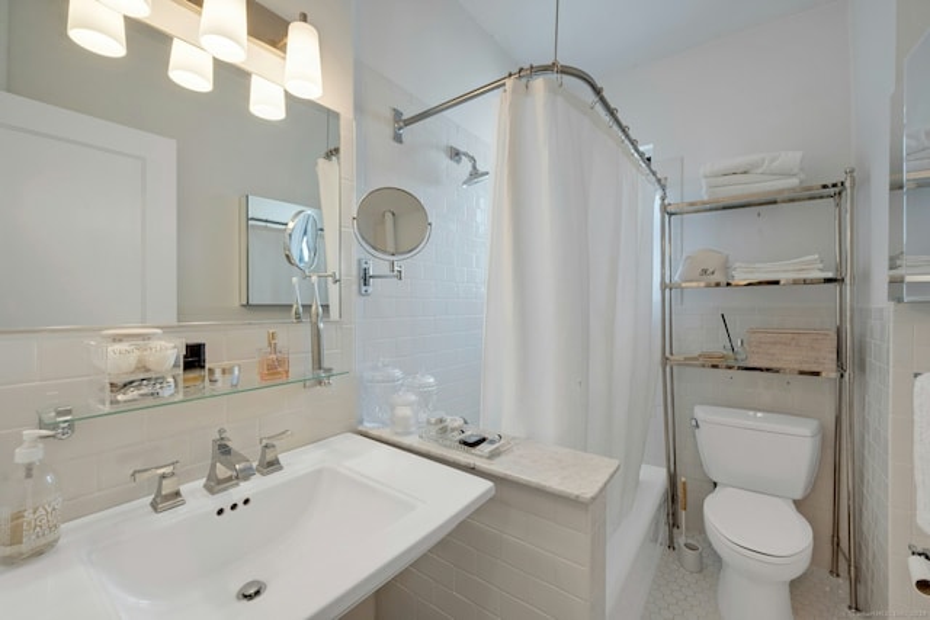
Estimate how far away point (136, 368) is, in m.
0.75
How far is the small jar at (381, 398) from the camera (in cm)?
136.4
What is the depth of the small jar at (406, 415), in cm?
120.1
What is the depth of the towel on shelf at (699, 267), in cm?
187.2
